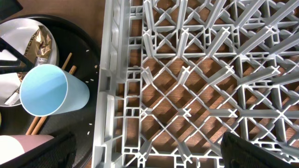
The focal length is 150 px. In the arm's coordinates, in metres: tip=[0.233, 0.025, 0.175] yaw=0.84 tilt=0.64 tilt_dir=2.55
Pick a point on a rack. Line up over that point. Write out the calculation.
Rack: at (187, 112)
Going straight down, the gripper lands at: (158, 124)
Error right in the picture ≈ 0.046 m
Error up in the picture ≈ 0.020 m
Picture right, in the arm's axes = (cos(yaw), sin(yaw)) = (cos(0.84), sin(0.84)) = (0.667, 0.745)
Picture up, in the arm's axes = (-sin(yaw), cos(yaw)) = (-0.745, 0.667)
Move = error right × picture right + error up × picture up = 0.046 × (0.667, 0.745) + 0.020 × (-0.745, 0.667) = (0.016, 0.048) m
New position = tip + move = (0.233, 0.025) + (0.016, 0.048) = (0.249, 0.073) m
Length of the move = √(0.016² + 0.048²) = 0.051 m
Lined up before the move (within 0.02 m)? 0.051 ≥ 0.02, so no
